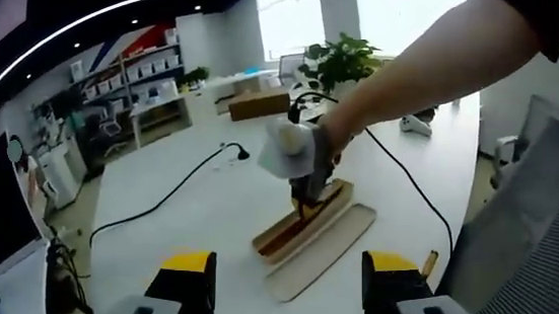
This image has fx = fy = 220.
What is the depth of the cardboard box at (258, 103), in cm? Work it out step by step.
Real size ≈ 30.1 cm
Endpoints: (228, 109), (289, 98)
Size in the image = √((289 - 228)² + (109 - 98)²) = 62 px
Depth = focal length · real size / size in the image = 220 · 30.1 / 62 = 106.8 cm
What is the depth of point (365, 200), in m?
0.42
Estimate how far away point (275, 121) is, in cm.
25.3
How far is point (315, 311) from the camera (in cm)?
23.2
